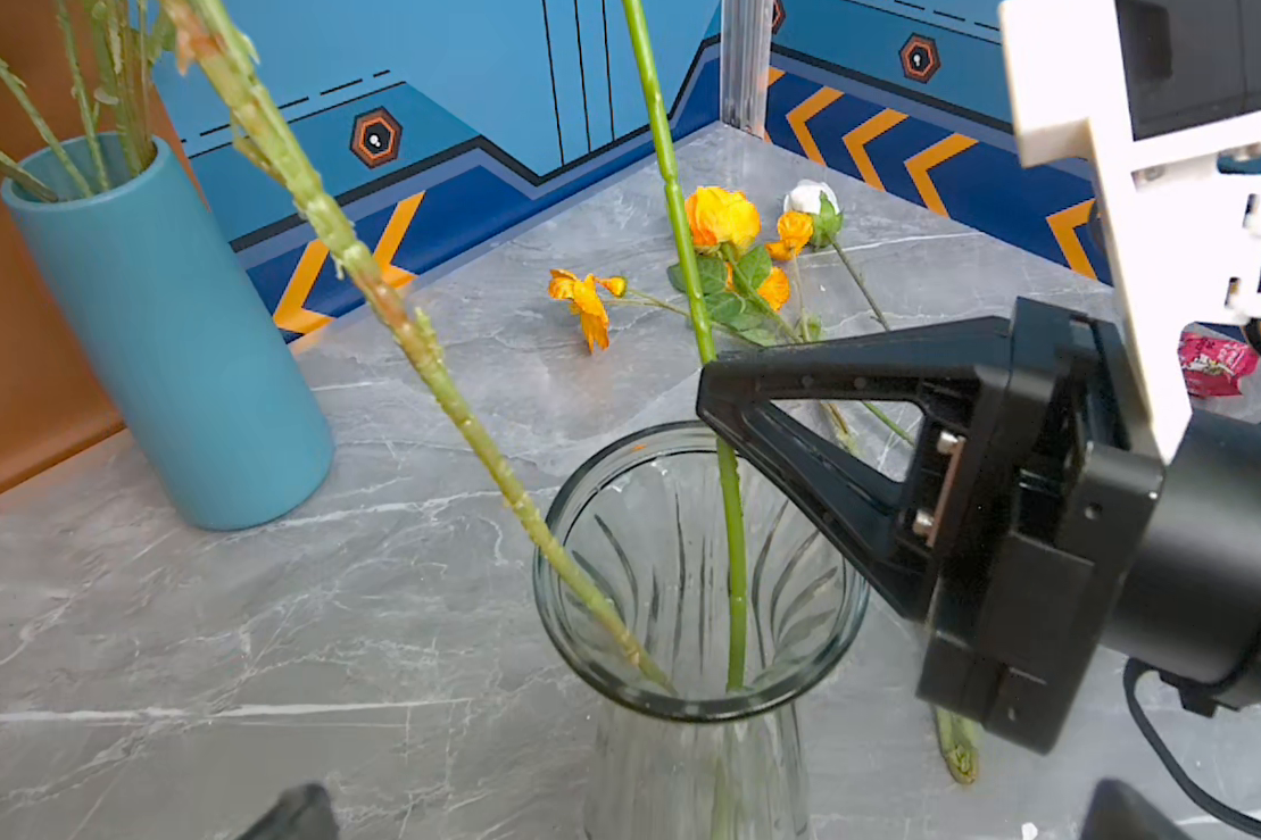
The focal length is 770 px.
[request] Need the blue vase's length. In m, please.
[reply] 0.205 m
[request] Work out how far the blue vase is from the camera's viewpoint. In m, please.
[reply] 0.387 m
